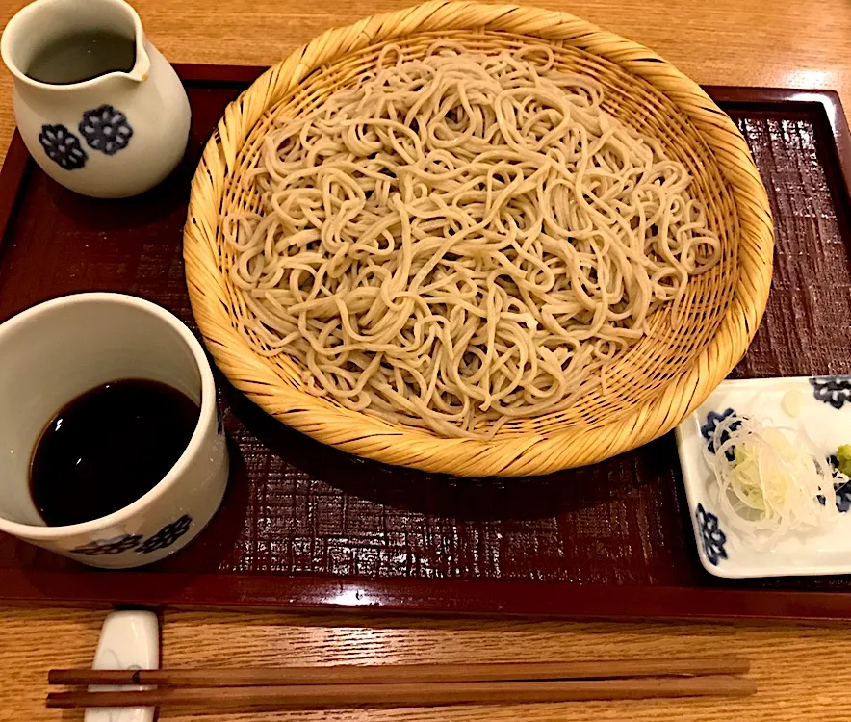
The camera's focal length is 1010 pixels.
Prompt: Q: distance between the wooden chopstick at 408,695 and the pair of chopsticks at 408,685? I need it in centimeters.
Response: Best guess: 0.3 cm.

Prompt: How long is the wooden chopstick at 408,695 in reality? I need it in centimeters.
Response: It's 22.9 cm long.

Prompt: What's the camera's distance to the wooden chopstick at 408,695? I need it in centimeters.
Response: 32.4 cm from the camera.

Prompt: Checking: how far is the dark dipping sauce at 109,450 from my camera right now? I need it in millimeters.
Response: 340 mm from the camera.

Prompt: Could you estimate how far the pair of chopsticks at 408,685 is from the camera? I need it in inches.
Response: Somewhere near 12.8 in.

